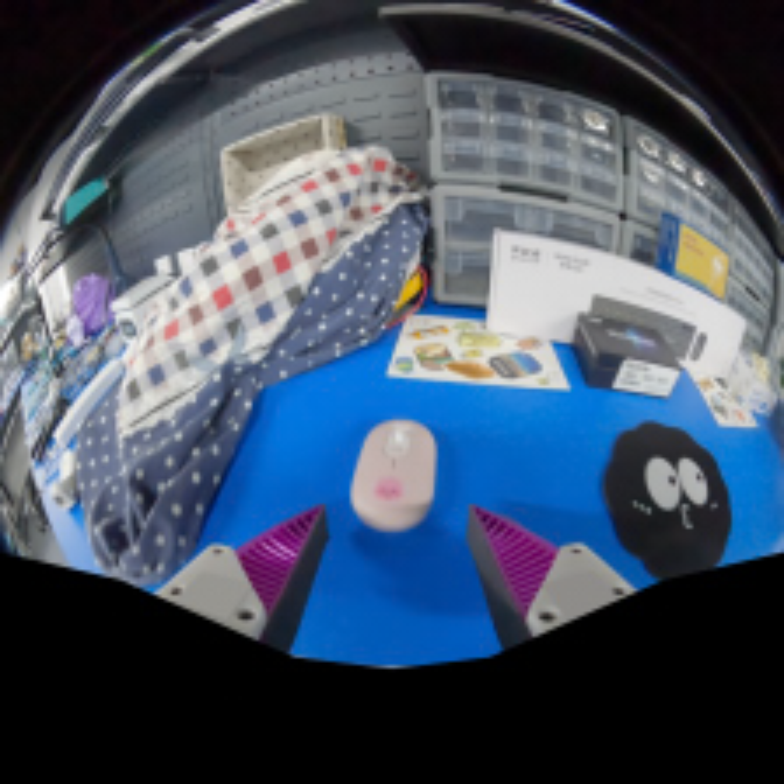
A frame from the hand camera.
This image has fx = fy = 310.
As for the dark box and the polka-dot cloth located at (148, 495), the farther away is the dark box.
